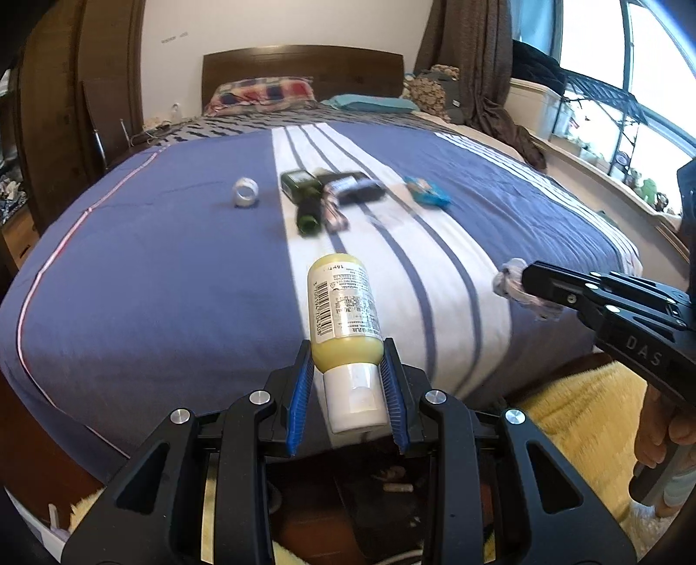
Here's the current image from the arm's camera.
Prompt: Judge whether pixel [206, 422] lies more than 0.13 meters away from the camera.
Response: nope

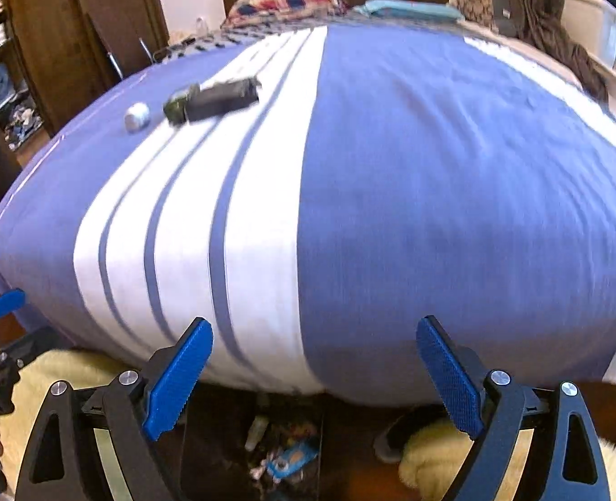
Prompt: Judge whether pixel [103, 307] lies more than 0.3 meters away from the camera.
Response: nope

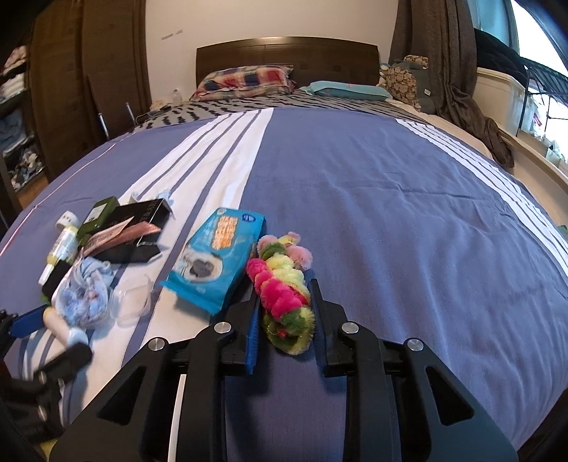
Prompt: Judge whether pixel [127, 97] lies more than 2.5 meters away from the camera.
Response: nope

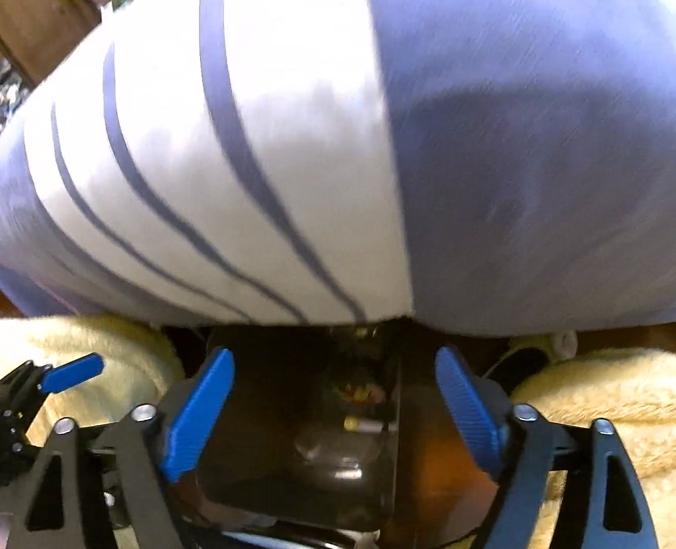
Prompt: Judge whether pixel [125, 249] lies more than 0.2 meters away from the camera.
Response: nope

